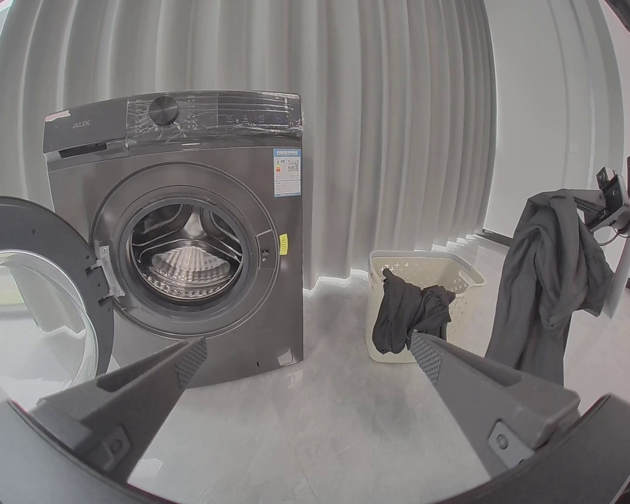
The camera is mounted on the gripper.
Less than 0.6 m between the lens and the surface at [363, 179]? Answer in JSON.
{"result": false}
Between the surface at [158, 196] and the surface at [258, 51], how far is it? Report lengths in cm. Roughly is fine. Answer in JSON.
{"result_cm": 74}
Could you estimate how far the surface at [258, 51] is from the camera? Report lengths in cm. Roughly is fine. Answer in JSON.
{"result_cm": 64}
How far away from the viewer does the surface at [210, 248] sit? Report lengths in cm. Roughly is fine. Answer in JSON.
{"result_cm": 74}
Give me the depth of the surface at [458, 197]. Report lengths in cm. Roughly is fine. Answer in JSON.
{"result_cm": 160}
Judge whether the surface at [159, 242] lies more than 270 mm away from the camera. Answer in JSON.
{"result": true}
